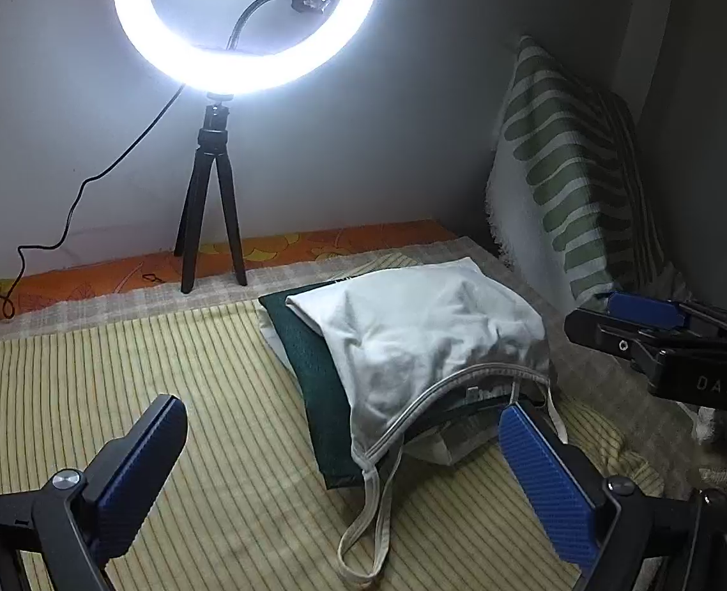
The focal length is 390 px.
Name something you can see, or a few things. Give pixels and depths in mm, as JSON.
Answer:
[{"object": "yellow striped bed", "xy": [47, 386], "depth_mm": 264}]

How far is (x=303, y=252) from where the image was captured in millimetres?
539

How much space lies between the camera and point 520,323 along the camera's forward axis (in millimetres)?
380

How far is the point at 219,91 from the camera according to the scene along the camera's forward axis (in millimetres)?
324

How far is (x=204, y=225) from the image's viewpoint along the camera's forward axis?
1.548ft

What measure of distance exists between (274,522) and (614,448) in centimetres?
36.0

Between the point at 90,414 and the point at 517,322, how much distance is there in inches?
16.27

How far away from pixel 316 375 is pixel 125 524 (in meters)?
0.230

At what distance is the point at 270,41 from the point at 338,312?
27.5cm

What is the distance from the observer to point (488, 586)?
0.757 feet

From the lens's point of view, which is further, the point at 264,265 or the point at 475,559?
the point at 264,265

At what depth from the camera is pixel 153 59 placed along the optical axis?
270 mm

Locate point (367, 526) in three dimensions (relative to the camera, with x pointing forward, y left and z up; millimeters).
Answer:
(259, -6, -174)

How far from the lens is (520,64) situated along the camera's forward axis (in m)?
0.575

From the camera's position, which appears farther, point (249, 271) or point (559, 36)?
point (559, 36)

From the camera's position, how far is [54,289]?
13.90 inches

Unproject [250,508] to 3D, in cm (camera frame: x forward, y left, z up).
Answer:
(25.1, 8.1, -15.9)

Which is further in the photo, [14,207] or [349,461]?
[14,207]
